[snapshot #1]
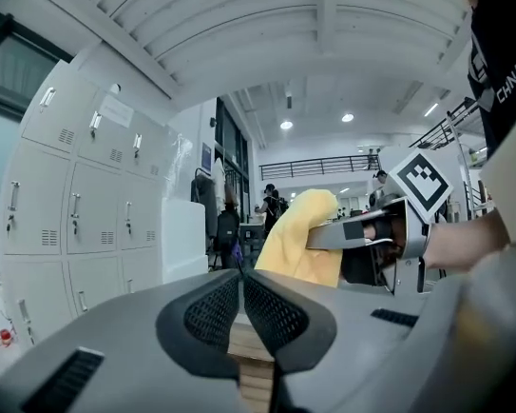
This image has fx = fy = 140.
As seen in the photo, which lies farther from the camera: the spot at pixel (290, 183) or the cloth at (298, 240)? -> The spot at pixel (290, 183)
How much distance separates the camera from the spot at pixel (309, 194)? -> 0.17 m
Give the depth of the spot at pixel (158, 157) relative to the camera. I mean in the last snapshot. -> 0.88 m
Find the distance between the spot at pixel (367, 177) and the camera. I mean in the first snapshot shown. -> 5.48 m
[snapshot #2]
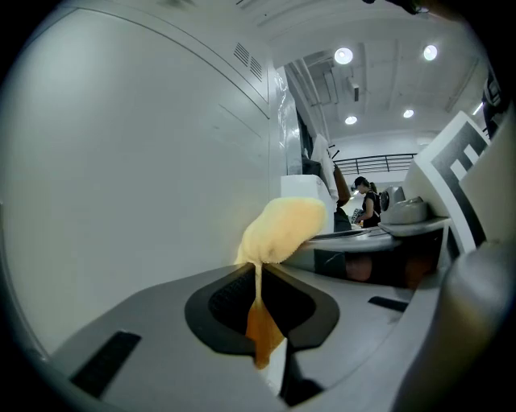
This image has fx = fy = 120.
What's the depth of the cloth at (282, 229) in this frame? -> 0.10 m
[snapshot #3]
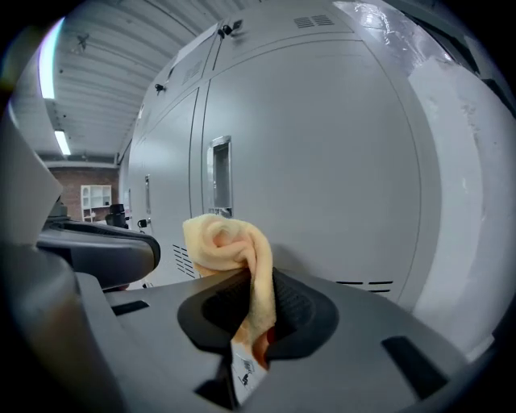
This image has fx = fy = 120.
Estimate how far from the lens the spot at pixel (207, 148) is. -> 0.16 m
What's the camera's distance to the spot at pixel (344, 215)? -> 0.10 m
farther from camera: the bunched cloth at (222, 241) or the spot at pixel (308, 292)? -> The bunched cloth at (222, 241)
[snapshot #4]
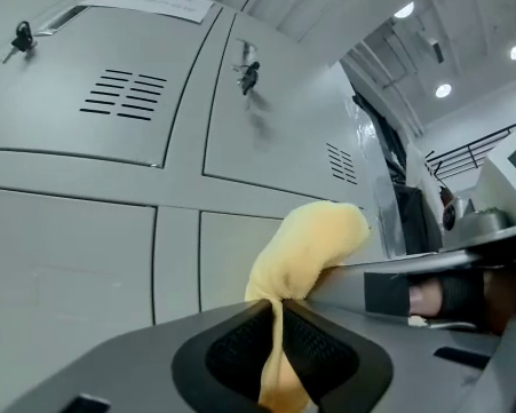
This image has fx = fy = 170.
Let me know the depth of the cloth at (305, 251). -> 0.10 m
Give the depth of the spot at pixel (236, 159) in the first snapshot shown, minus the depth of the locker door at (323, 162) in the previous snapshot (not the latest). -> 4.56 m
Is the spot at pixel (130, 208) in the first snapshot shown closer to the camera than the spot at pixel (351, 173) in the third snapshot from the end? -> Yes
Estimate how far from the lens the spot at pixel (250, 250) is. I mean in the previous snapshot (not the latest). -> 0.10 m
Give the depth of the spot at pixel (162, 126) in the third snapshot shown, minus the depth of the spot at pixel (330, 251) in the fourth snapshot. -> 0.13 m
